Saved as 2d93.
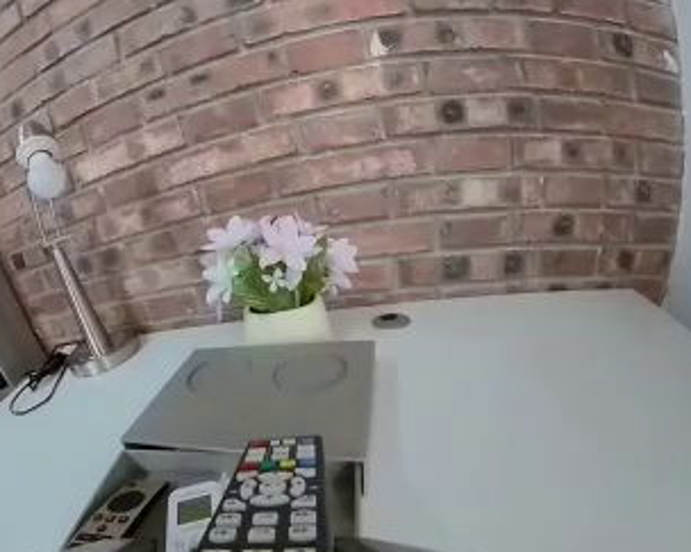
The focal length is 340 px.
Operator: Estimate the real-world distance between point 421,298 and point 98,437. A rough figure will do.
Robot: 55 centimetres
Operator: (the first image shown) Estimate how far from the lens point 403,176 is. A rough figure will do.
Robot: 56 centimetres
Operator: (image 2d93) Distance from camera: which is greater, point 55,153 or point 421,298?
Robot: point 421,298
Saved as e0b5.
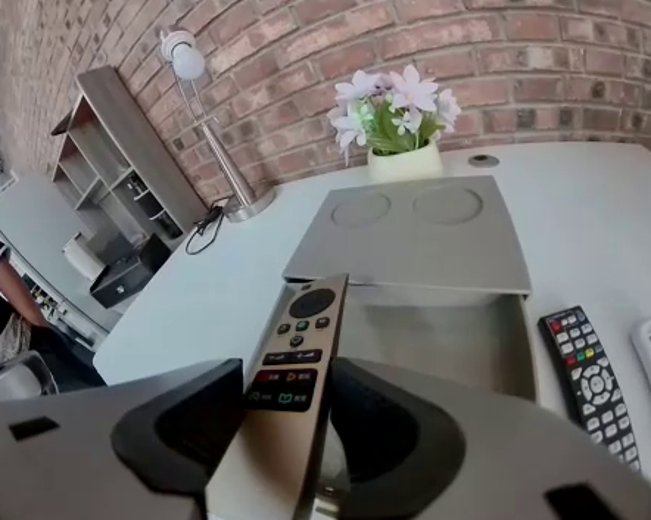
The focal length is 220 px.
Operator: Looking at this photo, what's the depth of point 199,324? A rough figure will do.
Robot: 30 centimetres
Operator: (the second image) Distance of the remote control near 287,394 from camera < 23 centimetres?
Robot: yes
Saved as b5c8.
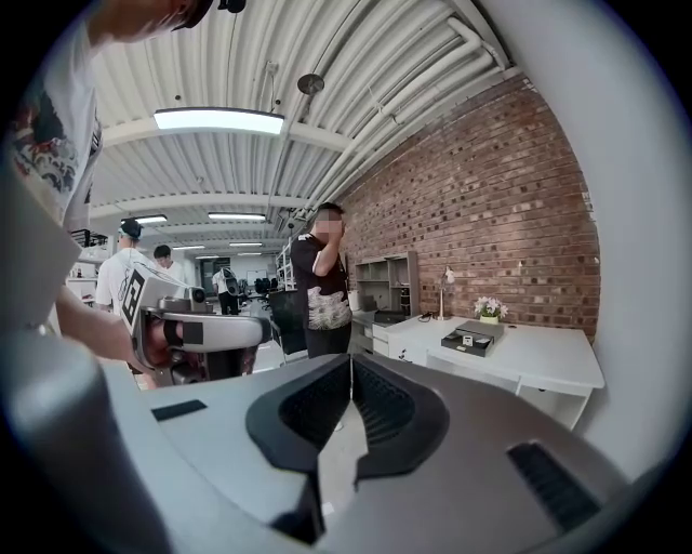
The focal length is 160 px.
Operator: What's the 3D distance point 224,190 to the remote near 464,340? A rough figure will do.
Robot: 415 centimetres
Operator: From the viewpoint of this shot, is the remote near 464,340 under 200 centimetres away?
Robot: yes
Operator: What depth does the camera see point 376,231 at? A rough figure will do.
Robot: 199 centimetres
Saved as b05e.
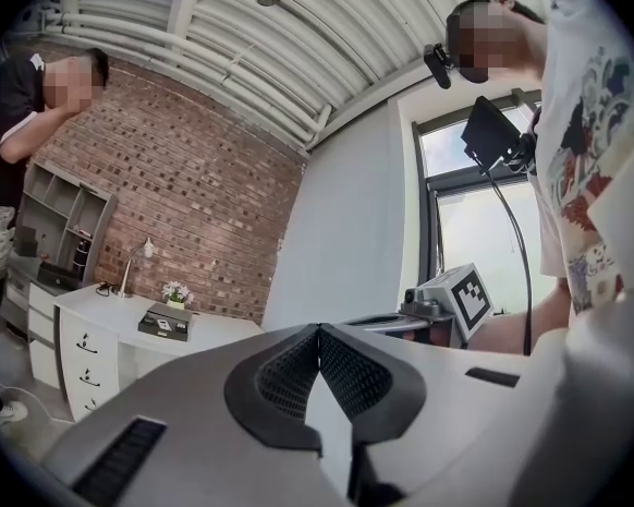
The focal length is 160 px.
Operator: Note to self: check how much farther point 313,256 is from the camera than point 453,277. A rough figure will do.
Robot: 104 centimetres
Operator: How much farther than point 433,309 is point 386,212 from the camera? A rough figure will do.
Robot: 71 centimetres
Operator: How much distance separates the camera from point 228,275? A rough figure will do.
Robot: 124 centimetres
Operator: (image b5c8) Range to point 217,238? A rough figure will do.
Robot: 371 centimetres
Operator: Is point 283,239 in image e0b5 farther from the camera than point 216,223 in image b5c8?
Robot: no
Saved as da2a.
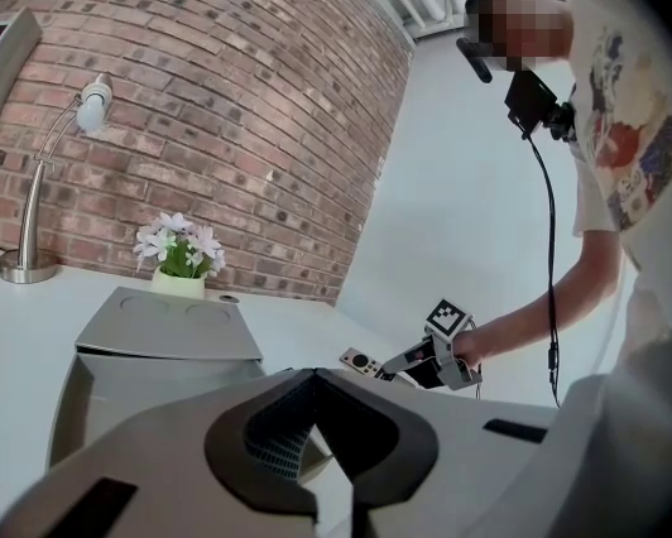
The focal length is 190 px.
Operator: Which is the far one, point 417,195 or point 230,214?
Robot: point 417,195
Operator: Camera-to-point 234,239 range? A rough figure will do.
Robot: 53 centimetres
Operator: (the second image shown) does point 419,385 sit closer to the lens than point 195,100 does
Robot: yes
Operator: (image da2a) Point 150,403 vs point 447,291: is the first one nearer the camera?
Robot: yes
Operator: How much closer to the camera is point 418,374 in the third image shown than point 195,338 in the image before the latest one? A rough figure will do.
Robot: 59 centimetres
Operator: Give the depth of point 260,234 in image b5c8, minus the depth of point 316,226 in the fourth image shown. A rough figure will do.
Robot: 286 centimetres
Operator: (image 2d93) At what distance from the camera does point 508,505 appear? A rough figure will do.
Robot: 23 centimetres
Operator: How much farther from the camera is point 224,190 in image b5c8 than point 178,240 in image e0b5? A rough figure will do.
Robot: 195 centimetres
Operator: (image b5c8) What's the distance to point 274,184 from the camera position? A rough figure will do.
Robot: 257 centimetres
